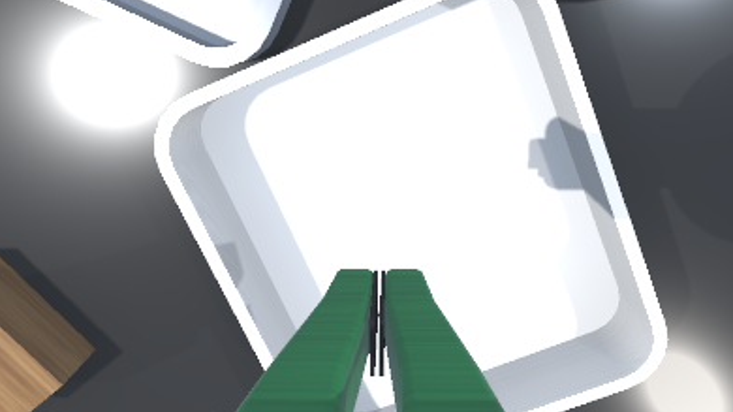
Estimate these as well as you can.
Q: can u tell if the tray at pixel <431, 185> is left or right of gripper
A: right
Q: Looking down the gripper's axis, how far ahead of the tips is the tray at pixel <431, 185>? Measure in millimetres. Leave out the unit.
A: 124
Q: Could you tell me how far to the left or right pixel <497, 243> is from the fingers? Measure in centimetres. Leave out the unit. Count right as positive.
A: 5.2
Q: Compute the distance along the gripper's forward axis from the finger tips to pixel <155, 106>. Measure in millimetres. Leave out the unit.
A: 127
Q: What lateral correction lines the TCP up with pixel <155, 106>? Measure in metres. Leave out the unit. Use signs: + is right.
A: -0.104
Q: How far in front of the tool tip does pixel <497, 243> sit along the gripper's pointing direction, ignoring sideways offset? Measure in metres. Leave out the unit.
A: 0.124
